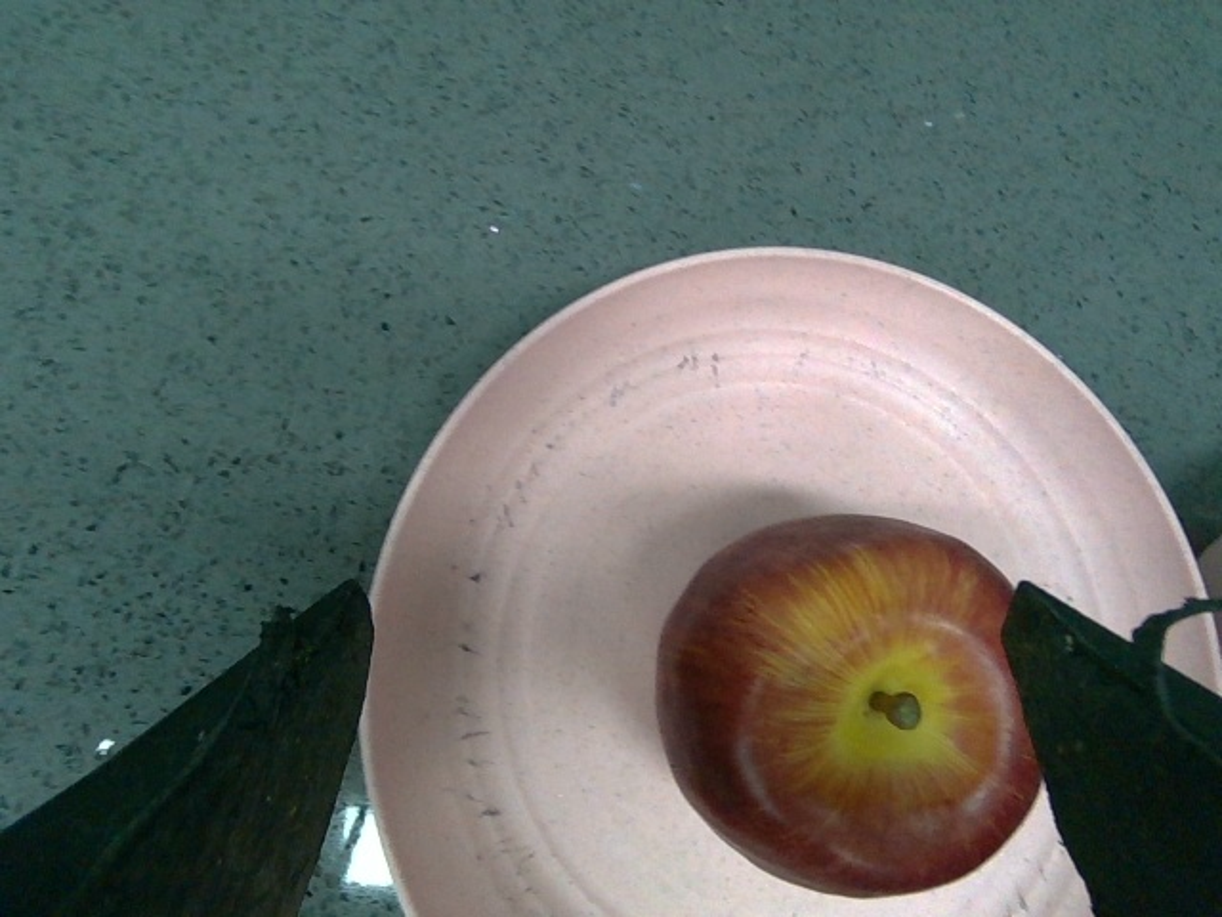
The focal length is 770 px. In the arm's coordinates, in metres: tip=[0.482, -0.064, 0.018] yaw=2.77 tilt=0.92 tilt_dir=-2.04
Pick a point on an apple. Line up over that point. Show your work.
Apple: at (846, 736)
Where the gripper would land: (588, 689)
Gap right in the picture ≈ 0.039 m
Gap up in the picture ≈ -0.014 m
Picture right, in the arm's axes = (cos(yaw), sin(yaw)) = (cos(2.77), sin(2.77)) = (-0.932, 0.363)
Picture up, in the arm's axes = (-sin(yaw), cos(yaw)) = (-0.363, -0.932)
Move = gap right × picture right + gap up × picture up = 0.039 × (-0.932, 0.363) + (-0.014) × (-0.363, -0.932) = (-0.031, 0.027) m
New position = tip + move = (0.482, -0.064) + (-0.031, 0.027) = (0.451, -0.037) m
Distance to move = √((-0.031)² + 0.027²) = 0.041 m
Lined up before the move (within 0.02 m)? 0.041 ≥ 0.02, so no
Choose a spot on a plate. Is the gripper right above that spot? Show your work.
Plate: at (722, 392)
Where the gripper would land: (588, 689)
Gap right in the picture ≈ 0.034 m
Gap up in the picture ≈ 0.082 m
Picture right, in the arm's axes = (cos(yaw), sin(yaw)) = (cos(2.77), sin(2.77)) = (-0.932, 0.363)
Picture up, in the arm's axes = (-sin(yaw), cos(yaw)) = (-0.363, -0.932)
Move = gap right × picture right + gap up × picture up = 0.034 × (-0.932, 0.363) + 0.082 × (-0.363, -0.932) = (-0.061, -0.064) m
New position = tip + move = (0.482, -0.064) + (-0.061, -0.064) = (0.421, -0.128) m
Distance to move = √((-0.061)² + (-0.064)²) = 0.088 m
Lined up (within 0.02 m)? 0.088 ≥ 0.02, so no
